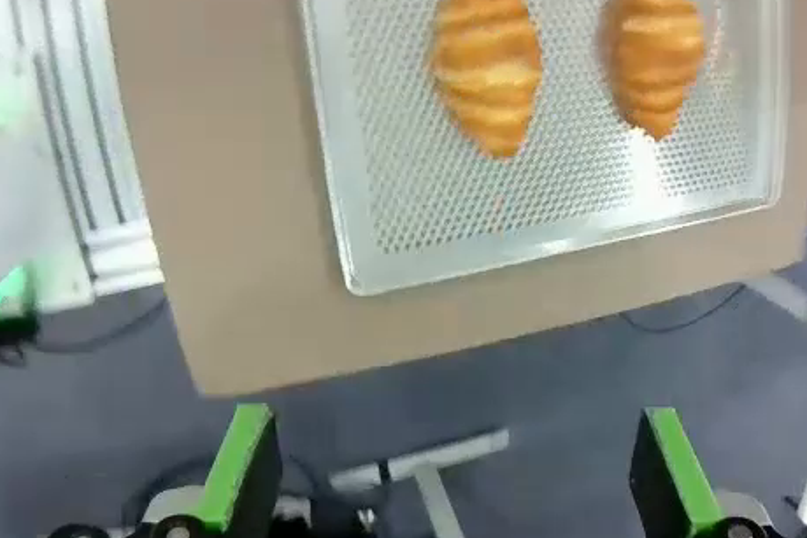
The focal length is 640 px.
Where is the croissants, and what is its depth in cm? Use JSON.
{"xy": [486, 48], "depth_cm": 39.2}
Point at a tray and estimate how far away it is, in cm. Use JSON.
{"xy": [369, 70], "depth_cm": 41.9}
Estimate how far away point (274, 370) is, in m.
0.475
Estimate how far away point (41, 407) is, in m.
1.387
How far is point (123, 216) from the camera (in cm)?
52.4
